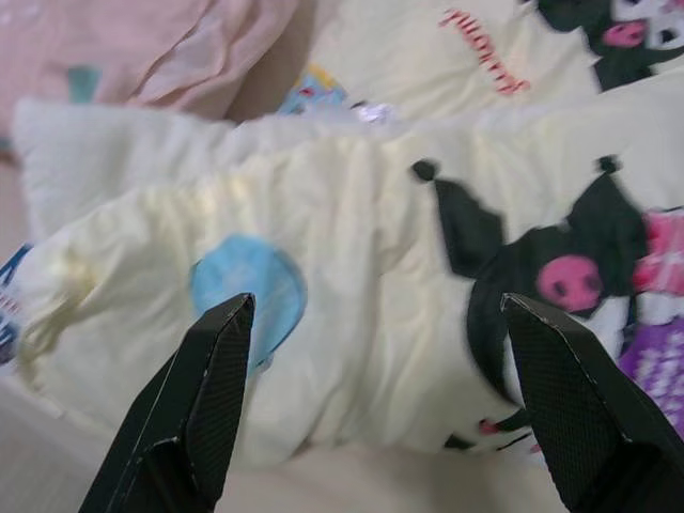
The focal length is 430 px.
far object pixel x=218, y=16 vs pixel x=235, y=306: Pixel x=218, y=16
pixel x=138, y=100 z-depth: 0.350 m
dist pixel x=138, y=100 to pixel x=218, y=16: 0.134 m
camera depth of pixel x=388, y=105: 0.460 m
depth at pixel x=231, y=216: 0.283 m
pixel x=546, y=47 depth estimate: 0.502 m
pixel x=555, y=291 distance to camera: 0.271 m
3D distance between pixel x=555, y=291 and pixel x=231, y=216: 0.212 m
